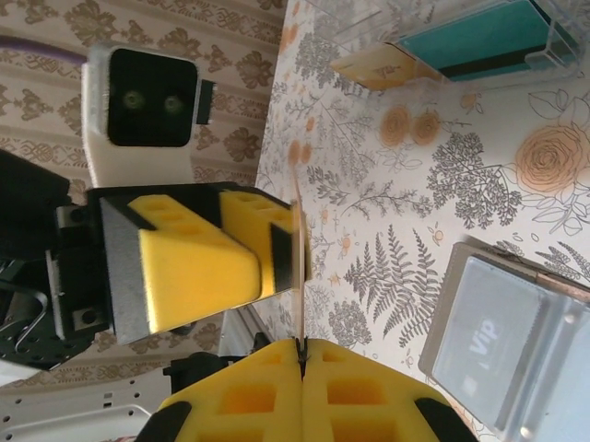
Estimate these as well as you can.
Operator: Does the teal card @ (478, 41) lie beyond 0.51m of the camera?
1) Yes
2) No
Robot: 2
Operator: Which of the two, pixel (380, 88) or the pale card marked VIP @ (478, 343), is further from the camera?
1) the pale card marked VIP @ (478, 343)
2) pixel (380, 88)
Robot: 2
